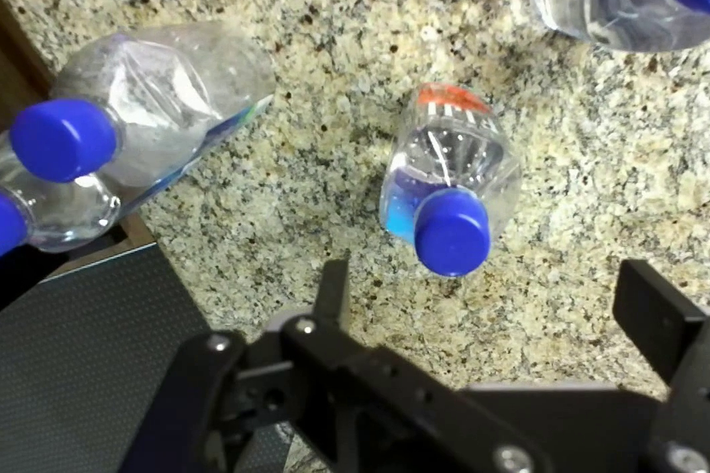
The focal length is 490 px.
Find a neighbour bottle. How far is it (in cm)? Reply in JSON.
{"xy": [163, 86], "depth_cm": 22.2}
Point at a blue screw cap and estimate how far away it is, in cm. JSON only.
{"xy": [61, 129], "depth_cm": 18.1}
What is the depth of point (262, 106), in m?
0.32
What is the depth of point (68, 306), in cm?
155.8
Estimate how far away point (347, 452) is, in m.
0.10
